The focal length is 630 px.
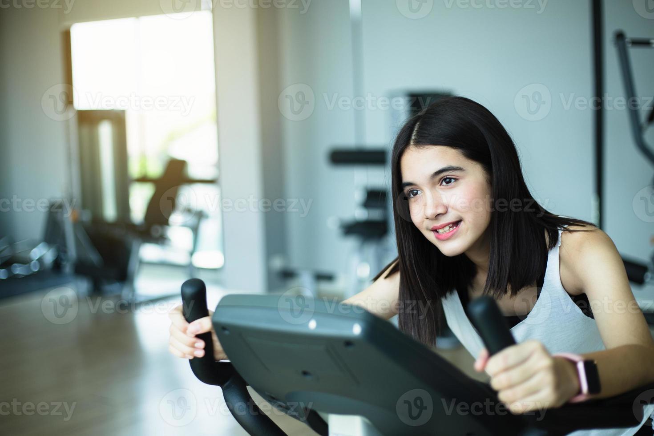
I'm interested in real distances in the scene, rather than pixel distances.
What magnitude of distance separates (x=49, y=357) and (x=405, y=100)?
2.37 m

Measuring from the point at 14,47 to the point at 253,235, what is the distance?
217 cm

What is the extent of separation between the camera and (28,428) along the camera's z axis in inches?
96.0

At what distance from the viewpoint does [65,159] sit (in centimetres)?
344

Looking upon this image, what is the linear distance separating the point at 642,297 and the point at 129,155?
10.0 ft

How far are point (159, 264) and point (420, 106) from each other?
2214mm

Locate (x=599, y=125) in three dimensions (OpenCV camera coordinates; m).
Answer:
(1.34, -0.45, 3.10)

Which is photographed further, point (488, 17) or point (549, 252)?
point (488, 17)

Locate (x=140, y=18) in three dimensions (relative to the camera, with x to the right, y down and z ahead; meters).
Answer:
(-0.77, -0.83, 2.62)

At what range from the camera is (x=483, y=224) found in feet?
3.90

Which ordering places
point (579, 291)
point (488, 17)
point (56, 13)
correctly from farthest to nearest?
point (488, 17) > point (56, 13) > point (579, 291)

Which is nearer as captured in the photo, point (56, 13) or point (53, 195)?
point (56, 13)

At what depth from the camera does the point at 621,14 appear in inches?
138

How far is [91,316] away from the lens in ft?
13.2

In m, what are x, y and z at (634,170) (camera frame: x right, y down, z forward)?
(1.72, -0.27, 3.55)

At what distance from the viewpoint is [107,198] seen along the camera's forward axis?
3861mm

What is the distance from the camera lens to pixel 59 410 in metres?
2.61

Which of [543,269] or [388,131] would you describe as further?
[388,131]

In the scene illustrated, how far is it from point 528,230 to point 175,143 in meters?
2.97

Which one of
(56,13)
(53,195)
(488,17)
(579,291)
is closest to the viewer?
(579,291)

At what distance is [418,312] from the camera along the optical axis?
130 centimetres

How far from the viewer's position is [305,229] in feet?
15.4

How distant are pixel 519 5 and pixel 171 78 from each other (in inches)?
82.2
